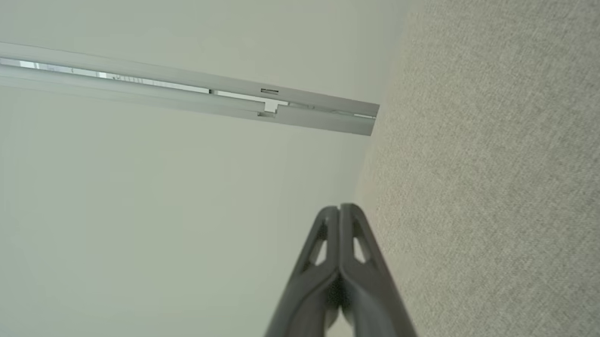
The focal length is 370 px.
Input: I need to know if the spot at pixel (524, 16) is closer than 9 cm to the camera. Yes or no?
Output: No
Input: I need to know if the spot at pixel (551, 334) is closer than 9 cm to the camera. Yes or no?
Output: No
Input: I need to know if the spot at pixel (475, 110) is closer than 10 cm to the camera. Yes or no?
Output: No
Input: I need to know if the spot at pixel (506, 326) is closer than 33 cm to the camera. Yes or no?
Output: Yes
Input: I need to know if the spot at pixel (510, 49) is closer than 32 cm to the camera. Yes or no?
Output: Yes
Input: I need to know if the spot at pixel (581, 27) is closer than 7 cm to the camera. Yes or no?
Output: No
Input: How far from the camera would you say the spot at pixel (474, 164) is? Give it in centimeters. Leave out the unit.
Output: 22.4
